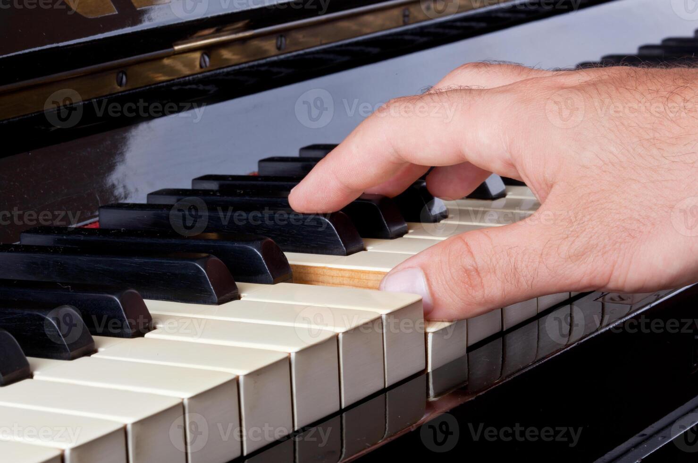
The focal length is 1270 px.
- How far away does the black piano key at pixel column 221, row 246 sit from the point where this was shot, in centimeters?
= 38.2
